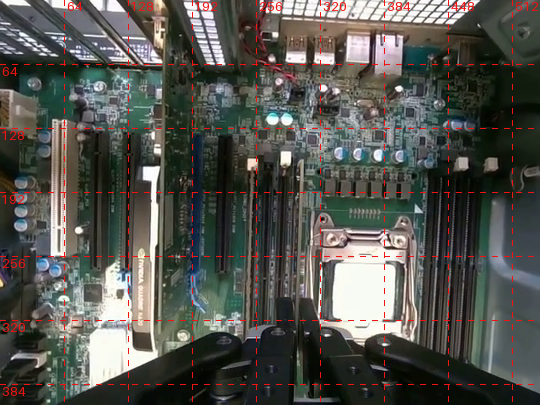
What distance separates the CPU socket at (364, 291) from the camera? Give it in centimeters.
22.4 centimetres.

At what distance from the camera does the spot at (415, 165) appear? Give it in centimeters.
22.9 centimetres.

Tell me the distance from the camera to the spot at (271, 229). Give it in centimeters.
22.2 centimetres.

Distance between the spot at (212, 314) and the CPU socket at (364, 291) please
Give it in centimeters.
10.4 centimetres.

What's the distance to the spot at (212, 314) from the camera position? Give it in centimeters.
22.6 centimetres.

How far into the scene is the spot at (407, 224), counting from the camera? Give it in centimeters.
22.9 centimetres.

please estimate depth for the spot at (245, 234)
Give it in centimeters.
22.4 centimetres.

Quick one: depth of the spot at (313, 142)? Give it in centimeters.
22.4 centimetres.

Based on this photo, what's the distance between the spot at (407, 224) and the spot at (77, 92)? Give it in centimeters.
23.8 centimetres.

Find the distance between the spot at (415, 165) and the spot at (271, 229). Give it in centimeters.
10.9 centimetres.

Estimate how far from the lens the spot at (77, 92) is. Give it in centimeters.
21.5 centimetres.

